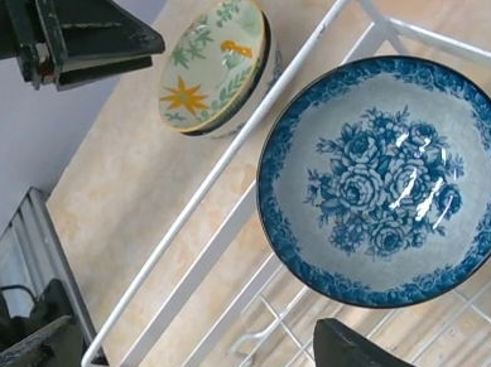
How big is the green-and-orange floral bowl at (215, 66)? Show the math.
True size ≈ 12.3 cm
Edges: (178, 131), (251, 1)
Apparent size = √((251 − 178)² + (131 − 1)²) = 149 px
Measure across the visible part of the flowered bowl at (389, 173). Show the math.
True size ≈ 11.7 cm
Edges: (388, 57), (388, 307)
Apparent size = 307 − 57 = 250 px
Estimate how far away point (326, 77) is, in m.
0.23
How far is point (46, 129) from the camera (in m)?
0.73
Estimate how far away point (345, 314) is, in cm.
34.0
